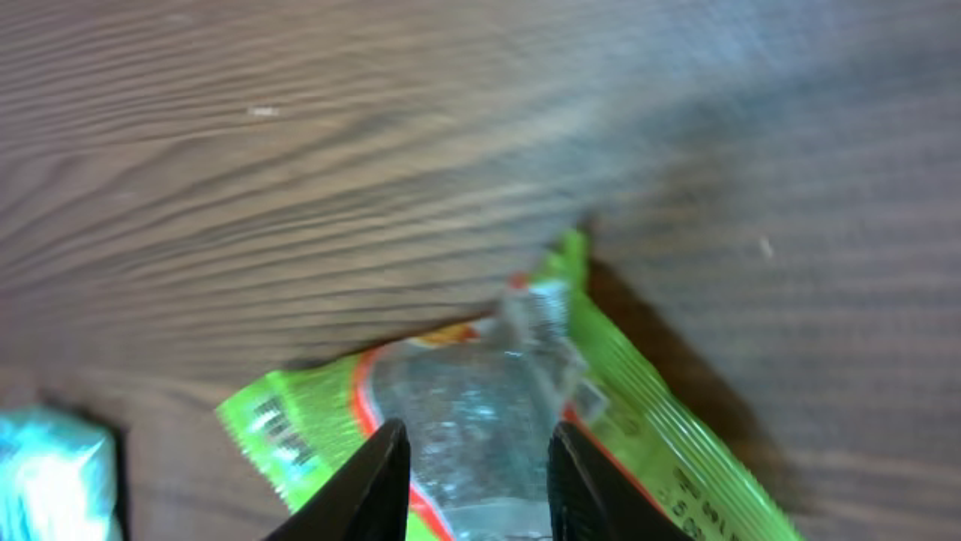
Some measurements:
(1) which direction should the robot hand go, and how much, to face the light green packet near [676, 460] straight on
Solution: 62 millimetres right, 46 millimetres down.
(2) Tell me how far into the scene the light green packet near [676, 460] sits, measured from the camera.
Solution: 151 millimetres.
